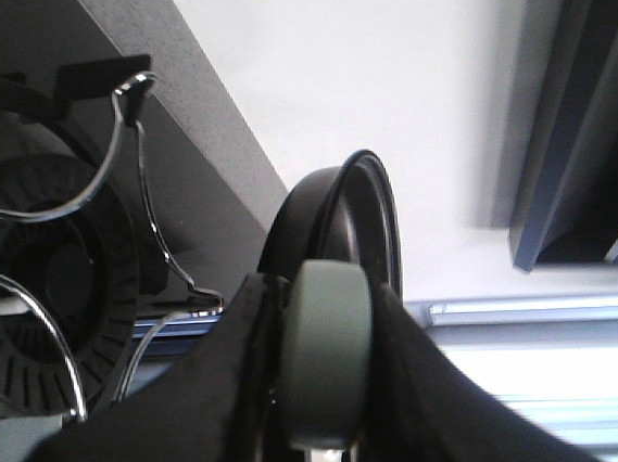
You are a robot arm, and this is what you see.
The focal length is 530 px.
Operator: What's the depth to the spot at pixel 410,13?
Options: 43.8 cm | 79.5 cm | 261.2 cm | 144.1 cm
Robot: 43.8 cm
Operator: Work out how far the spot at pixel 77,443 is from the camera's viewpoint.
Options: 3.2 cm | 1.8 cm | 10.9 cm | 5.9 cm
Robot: 5.9 cm
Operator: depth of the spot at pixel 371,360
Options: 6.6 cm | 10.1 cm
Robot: 10.1 cm
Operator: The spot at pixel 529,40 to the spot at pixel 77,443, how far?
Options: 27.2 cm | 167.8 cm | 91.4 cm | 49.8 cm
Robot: 49.8 cm
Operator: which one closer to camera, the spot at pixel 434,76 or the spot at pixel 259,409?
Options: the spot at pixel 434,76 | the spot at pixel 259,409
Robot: the spot at pixel 259,409
